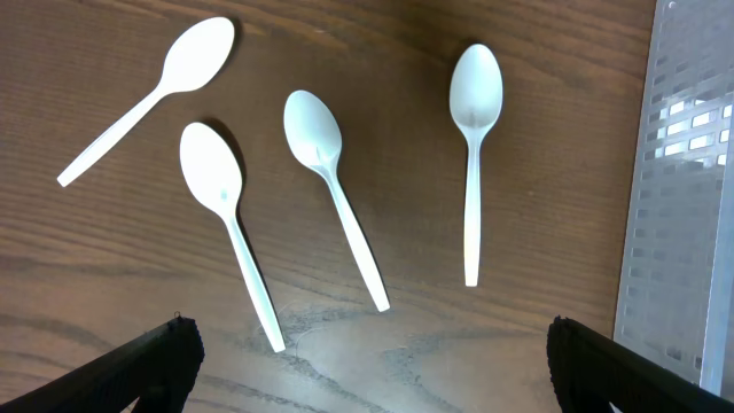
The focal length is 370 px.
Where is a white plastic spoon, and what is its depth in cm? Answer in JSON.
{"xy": [475, 99], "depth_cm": 26.1}
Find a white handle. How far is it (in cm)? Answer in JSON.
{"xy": [250, 274], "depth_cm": 26.4}
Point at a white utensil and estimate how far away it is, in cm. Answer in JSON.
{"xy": [202, 46], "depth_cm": 26.0}
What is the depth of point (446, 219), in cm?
26.8
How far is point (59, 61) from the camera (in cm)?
27.0
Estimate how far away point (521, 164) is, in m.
0.270
